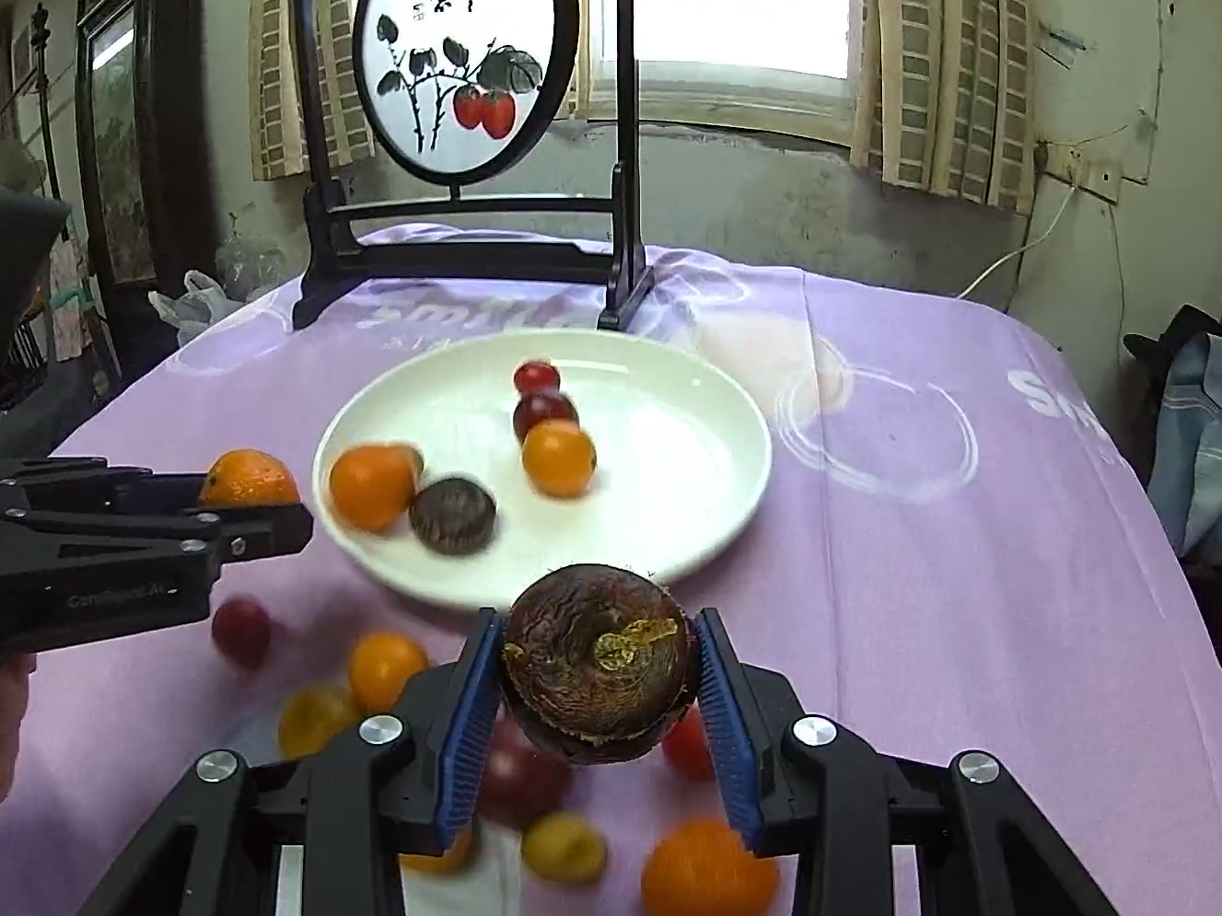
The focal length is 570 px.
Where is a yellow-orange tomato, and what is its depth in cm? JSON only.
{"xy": [558, 453], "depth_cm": 29.3}
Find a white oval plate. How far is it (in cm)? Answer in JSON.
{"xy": [680, 440], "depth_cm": 34.3}
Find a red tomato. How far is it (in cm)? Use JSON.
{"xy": [686, 747], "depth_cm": 18.4}
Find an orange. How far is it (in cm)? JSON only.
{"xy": [706, 889], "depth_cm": 13.3}
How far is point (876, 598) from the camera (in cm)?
24.9
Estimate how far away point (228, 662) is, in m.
0.224
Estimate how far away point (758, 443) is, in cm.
30.3
